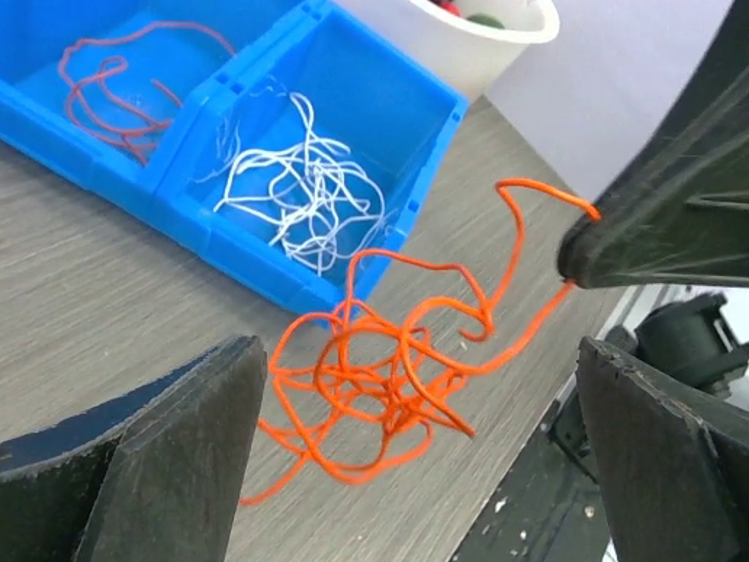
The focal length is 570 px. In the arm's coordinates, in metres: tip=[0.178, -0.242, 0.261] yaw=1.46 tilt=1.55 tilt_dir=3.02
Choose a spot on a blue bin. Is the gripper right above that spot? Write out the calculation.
Blue bin: at (410, 145)
Where the gripper would land: (203, 549)
Offset right in the picture ≈ 0.100 m
Offset up in the picture ≈ 0.362 m
Picture right, in the arm's axes = (cos(yaw), sin(yaw)) = (cos(1.46), sin(1.46)) = (0.111, 0.994)
Picture up, in the arm's axes = (-sin(yaw), cos(yaw)) = (-0.994, 0.111)
Move = offset right · picture right + offset up · picture up = 0.100 · (0.111, 0.994) + 0.362 · (-0.994, 0.111) = (-0.349, 0.140) m
Target = tip + move = (0.178, -0.242) + (-0.349, 0.140) = (-0.171, -0.102) m
Length of the move = √((-0.349)² + 0.140²) = 0.376 m
Lined up (within 0.02 m)? 0.376 ≥ 0.02, so no
